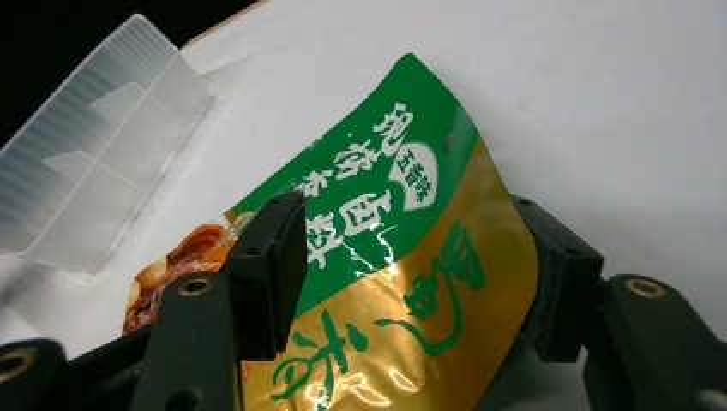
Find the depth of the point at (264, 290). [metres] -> About 0.074 metres.
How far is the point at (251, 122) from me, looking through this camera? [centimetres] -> About 30.2 centimetres.
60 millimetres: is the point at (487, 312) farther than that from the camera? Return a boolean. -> True
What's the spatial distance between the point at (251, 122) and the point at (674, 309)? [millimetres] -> About 292 millimetres.
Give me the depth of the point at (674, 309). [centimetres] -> About 6.1 centimetres.
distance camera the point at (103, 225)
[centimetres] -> About 30.4 centimetres.
